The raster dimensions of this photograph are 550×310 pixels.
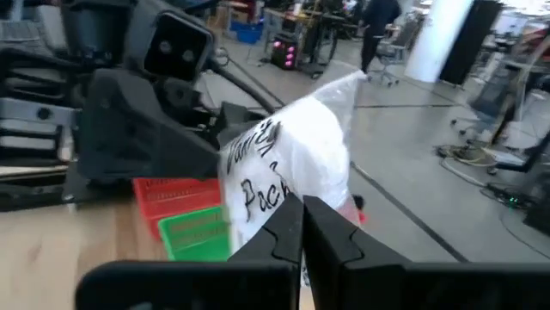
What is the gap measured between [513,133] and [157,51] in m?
4.150

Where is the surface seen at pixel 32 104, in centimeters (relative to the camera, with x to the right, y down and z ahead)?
(-12.2, -2.6, 13.8)

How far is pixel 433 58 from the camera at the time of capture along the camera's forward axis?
574.0 cm

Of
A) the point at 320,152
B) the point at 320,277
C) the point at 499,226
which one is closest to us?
the point at 320,277

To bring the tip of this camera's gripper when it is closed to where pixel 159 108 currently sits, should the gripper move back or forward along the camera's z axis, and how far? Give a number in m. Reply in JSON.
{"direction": "forward", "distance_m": 0.041}

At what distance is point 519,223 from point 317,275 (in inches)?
113.66

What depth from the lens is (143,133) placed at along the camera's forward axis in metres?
0.147

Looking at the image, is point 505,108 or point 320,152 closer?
point 320,152

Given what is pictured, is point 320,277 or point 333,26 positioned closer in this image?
point 320,277

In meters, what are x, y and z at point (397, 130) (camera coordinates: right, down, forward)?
(1.554, -0.329, 3.528)

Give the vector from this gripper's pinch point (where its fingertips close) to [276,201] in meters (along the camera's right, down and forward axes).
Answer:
(-0.010, -0.001, -0.001)

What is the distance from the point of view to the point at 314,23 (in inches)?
188.41

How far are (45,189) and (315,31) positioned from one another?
509.8cm

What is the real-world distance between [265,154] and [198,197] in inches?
16.78

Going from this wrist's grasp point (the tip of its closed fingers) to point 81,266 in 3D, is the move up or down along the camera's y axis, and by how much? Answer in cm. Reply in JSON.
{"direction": "down", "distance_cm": 12.5}

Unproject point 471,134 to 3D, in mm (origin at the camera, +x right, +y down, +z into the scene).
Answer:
(2508, -277, 3531)

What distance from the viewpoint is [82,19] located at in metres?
0.203

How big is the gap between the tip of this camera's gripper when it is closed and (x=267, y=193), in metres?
0.014

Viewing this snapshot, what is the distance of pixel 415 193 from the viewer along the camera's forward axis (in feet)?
7.606

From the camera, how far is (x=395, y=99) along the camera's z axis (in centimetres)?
475.6

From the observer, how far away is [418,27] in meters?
5.597

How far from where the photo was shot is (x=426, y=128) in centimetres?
376.7

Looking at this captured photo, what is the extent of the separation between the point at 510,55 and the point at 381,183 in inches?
75.61

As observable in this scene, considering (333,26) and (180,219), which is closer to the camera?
(180,219)

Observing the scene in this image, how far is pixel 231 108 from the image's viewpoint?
210 mm

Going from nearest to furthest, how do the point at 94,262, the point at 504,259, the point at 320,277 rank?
the point at 320,277
the point at 94,262
the point at 504,259

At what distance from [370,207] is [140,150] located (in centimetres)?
208.9
